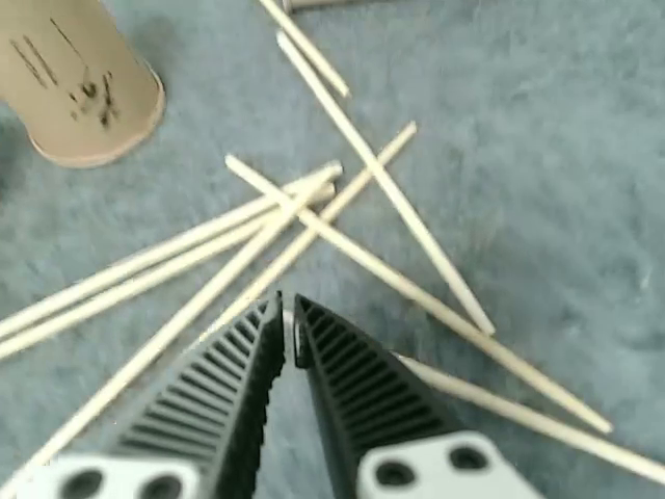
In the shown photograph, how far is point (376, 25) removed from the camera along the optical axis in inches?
10.52

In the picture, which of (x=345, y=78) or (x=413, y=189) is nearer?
(x=413, y=189)

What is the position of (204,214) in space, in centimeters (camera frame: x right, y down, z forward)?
(-6.0, -1.7, 22.3)

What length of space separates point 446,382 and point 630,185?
0.411 feet

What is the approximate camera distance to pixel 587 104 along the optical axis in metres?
0.233

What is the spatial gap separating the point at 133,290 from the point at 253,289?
53 millimetres

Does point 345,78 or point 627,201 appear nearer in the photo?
point 627,201

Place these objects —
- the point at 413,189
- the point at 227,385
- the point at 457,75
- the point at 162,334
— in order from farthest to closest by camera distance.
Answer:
the point at 457,75
the point at 413,189
the point at 162,334
the point at 227,385

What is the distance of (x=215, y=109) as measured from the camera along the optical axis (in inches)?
9.86

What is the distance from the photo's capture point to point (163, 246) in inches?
8.44

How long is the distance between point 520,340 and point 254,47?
0.208 metres

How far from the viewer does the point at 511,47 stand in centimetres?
25.3

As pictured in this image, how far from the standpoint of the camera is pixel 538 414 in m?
0.173

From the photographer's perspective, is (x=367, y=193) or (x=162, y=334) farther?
(x=367, y=193)

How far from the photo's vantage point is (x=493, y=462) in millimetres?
73

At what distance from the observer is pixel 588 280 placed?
19.6 cm

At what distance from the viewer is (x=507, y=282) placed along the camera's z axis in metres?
0.198

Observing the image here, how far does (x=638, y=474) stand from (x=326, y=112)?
0.203 m

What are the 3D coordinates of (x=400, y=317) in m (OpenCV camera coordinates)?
(0.029, 0.028, 0.195)

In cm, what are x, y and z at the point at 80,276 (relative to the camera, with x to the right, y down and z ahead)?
(-11.4, 1.1, 21.5)

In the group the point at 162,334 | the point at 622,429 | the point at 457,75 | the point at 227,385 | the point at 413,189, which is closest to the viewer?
the point at 227,385

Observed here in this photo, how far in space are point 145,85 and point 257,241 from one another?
0.109 metres

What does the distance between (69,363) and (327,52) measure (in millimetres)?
202
